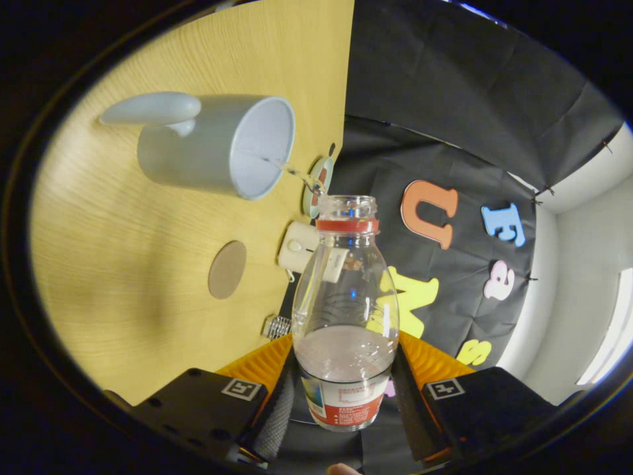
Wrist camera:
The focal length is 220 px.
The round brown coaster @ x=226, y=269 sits 31.8 cm from the camera.
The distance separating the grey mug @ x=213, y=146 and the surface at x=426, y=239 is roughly 97.6 cm.
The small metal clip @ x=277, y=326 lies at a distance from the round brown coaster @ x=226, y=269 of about 33.8 cm.
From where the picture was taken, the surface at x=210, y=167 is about 8.4 cm away.
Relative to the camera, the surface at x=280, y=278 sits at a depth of 60.2 cm.
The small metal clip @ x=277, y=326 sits 56.1 cm from the camera.
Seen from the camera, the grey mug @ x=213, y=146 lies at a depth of 7.8 cm.
